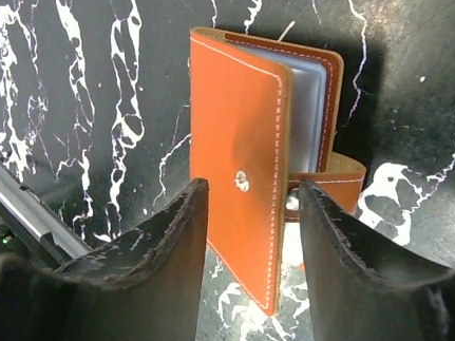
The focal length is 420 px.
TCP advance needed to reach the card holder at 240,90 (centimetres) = 2.8
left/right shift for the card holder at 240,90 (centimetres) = left by 0.5
